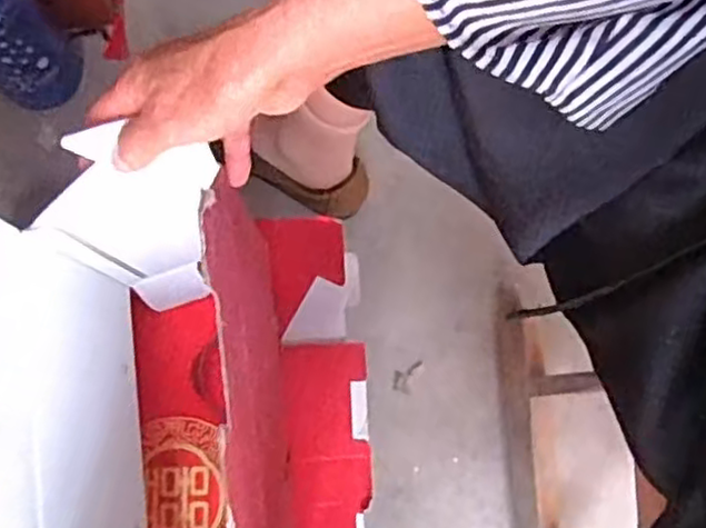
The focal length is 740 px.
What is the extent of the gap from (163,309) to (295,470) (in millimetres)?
181

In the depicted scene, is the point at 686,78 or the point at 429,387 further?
the point at 429,387

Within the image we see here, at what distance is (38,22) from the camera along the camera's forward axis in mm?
711

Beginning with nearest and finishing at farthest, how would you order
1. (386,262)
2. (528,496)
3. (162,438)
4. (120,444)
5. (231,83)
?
(231,83), (120,444), (162,438), (528,496), (386,262)

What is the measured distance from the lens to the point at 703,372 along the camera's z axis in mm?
336

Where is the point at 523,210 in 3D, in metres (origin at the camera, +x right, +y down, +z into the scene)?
(0.101, -0.031, 0.443)

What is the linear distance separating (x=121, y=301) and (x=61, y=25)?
40.2cm

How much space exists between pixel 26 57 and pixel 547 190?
1.776ft

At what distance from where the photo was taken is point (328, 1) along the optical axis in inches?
12.46

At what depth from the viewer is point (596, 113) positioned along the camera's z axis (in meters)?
0.346

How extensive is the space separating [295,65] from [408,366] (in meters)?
0.481

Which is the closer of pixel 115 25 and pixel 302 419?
pixel 302 419

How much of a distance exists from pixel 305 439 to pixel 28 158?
43.5 centimetres

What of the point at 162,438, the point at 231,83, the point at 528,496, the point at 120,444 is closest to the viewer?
the point at 231,83

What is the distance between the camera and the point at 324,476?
2.073 feet

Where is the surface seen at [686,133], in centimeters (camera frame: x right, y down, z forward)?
(15.8, -6.1, 35.6)

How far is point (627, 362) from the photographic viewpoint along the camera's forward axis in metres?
0.391

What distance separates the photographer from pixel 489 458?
745 millimetres

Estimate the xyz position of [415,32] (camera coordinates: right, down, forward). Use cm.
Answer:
(2.7, -10.1, 32.8)

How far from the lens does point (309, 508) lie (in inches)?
24.53

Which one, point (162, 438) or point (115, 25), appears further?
point (115, 25)

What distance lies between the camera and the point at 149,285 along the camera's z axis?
2.015 ft

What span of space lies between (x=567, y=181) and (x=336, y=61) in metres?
0.143
